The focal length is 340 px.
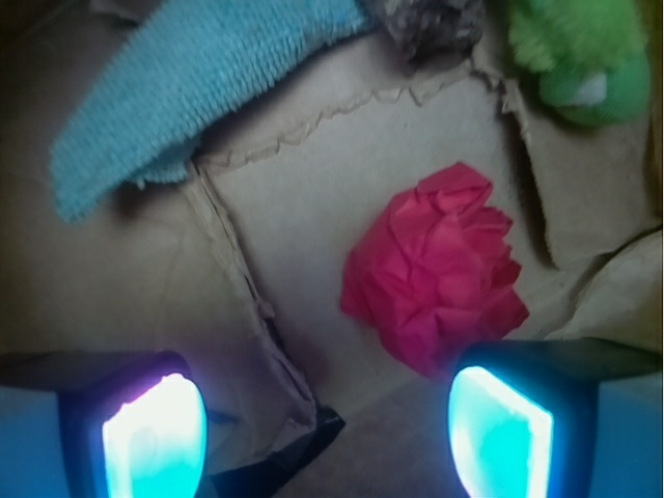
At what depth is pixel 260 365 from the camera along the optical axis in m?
0.11

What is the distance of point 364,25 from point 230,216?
73mm

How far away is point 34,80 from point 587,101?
0.17 meters

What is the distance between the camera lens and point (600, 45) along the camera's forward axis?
8.1 cm

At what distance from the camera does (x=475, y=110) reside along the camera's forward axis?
117 millimetres

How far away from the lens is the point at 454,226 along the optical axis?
2.93 inches

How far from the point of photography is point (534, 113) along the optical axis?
0.11 metres

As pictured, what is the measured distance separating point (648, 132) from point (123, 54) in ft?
0.60

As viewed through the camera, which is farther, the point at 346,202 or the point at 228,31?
the point at 346,202

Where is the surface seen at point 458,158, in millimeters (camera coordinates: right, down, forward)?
(50, -33, 118)

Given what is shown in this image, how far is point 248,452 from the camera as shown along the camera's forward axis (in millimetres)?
110

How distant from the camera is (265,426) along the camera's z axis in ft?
0.35

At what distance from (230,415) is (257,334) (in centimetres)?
3.1

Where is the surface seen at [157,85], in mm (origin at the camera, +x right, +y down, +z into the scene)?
(-38, -40, 80)

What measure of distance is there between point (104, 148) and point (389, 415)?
11.9 centimetres

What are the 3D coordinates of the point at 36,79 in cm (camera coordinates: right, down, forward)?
(-8.7, -5.4, 9.7)

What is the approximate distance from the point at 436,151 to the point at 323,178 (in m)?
0.04

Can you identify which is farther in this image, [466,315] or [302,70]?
[302,70]

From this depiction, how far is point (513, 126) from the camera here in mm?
120

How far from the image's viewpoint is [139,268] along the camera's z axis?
10.6 centimetres

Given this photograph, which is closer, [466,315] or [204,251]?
[466,315]
